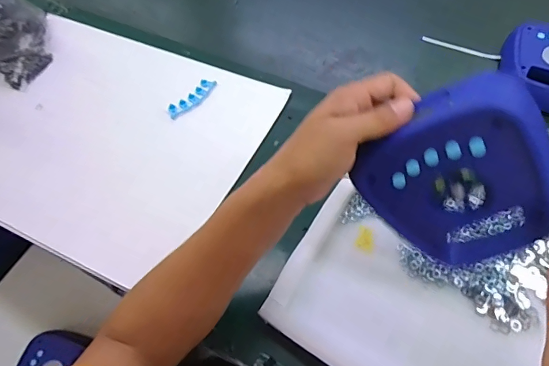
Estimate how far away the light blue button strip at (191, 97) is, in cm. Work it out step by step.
Edge pixels: (169, 117), (215, 81)
Real size ≈ 9.8 cm
Apparent size = sqrt((215 - 169)^2 + (117 - 81)^2) = 58 px
Focal length ≈ 410 px
Depth = focal length * real size / apparent size = 410 * 9.8 / 58 = 69.3 cm
